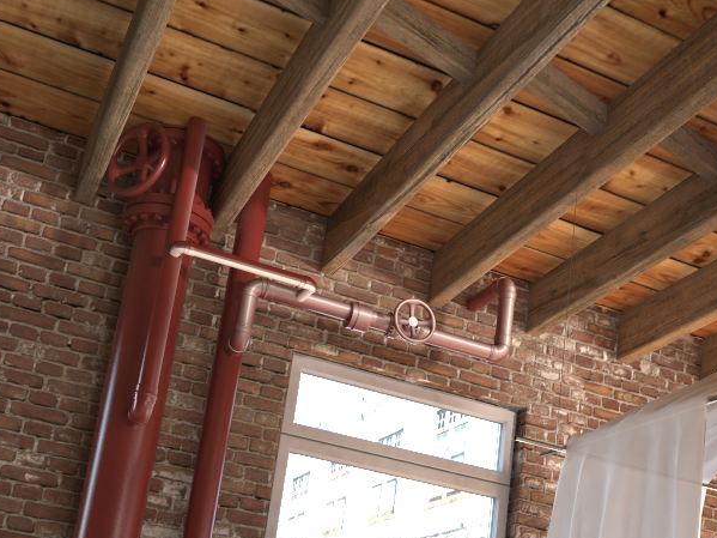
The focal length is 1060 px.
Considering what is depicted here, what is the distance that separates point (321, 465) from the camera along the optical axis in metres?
4.93

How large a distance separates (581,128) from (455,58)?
72 centimetres

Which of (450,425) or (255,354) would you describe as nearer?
(255,354)

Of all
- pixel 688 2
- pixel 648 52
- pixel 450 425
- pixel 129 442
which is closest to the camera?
pixel 688 2

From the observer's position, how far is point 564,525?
11.9 ft

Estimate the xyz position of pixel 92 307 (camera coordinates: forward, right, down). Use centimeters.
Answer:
(467, -116, 17)

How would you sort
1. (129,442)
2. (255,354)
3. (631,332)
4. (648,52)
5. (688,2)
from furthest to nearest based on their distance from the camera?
(631,332)
(255,354)
(129,442)
(648,52)
(688,2)

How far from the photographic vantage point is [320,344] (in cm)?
504

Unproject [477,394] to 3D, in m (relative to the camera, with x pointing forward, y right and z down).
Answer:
(5.31, 0.60, 0.63)

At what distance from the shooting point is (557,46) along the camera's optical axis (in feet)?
11.7

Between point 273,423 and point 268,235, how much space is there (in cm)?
92

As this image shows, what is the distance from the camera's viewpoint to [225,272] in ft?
16.3

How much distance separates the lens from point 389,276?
5.32 metres

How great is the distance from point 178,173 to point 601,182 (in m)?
1.74

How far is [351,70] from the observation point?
4.25 meters

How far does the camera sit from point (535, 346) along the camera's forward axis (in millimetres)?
5540

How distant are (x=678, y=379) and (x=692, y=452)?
9.23 ft

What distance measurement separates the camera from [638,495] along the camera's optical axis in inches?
132

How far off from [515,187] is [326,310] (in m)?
1.01

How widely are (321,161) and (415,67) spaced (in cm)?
81

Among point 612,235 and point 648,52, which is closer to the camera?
point 648,52

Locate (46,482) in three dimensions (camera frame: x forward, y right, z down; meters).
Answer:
(4.33, -1.29, 0.88)

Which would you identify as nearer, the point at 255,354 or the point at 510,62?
the point at 510,62
